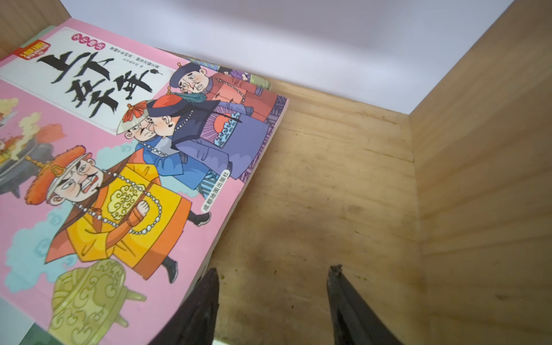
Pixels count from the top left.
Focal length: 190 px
Aiming the tool tip at the pink cartoon book at pixel (104,167) without moving forward requires 11.6 cm to the left and 2.9 cm up.
The gripper's remaining advance to be level with the pink cartoon book at pixel (104,167) is 5.6 cm.
